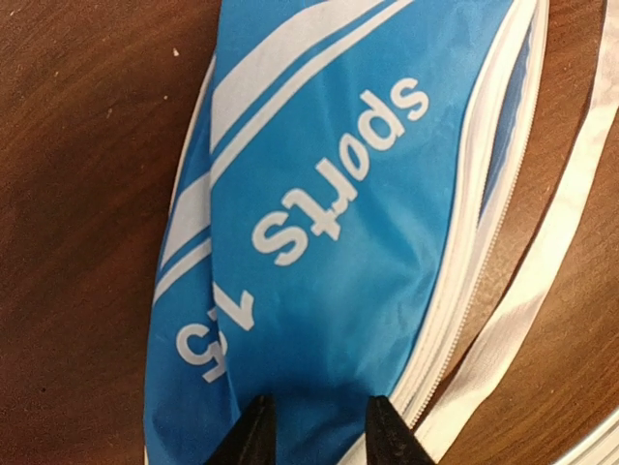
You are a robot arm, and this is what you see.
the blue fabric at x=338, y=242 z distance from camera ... 106 millimetres
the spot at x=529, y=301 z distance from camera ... 125 millimetres
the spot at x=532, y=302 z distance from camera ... 125 millimetres
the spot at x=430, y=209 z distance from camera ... 113 millimetres
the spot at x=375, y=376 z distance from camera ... 111 millimetres
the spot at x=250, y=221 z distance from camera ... 101 millimetres
